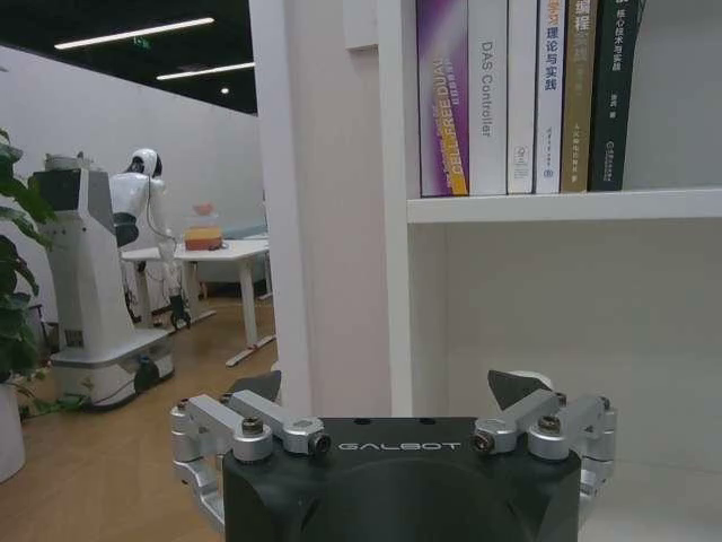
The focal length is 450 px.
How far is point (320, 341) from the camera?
67.1 centimetres

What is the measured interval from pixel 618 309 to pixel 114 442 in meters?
2.22

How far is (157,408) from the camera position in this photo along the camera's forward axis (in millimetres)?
2349

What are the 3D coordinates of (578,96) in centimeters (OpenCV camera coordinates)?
(16.7, -14.1, 33.9)

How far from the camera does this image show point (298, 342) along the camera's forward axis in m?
0.67

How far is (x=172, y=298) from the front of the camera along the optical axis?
9.012ft

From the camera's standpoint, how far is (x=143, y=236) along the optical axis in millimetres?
3373

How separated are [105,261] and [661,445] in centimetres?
245.4

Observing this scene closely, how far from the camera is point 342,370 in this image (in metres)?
0.67

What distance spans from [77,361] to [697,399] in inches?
99.72

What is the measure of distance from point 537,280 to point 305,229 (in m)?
0.32

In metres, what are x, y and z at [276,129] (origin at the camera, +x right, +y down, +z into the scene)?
(-0.117, -0.207, 0.612)

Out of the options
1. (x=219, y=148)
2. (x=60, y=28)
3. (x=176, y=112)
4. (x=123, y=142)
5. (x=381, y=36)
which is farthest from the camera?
(x=60, y=28)

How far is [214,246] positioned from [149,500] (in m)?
1.82

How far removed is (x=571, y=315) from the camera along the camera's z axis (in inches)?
21.58

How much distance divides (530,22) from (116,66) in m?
6.48

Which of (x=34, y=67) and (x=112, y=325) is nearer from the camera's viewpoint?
(x=112, y=325)

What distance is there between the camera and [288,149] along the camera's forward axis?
0.61 meters

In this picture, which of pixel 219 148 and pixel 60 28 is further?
pixel 60 28

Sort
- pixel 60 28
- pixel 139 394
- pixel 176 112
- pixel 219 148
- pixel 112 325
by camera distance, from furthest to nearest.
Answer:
pixel 60 28 → pixel 219 148 → pixel 176 112 → pixel 139 394 → pixel 112 325

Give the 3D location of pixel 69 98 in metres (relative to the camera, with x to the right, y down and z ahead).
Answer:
(-2.149, -1.325, 3.229)

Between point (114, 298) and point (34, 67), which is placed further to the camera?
point (34, 67)

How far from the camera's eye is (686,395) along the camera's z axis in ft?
1.72
